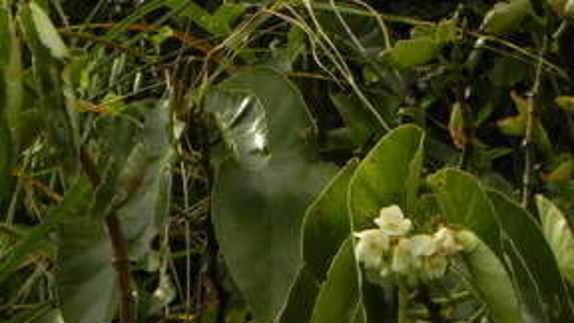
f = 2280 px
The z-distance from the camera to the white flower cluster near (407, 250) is 1.187 meters.
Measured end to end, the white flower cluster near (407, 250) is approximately 0.060 meters.
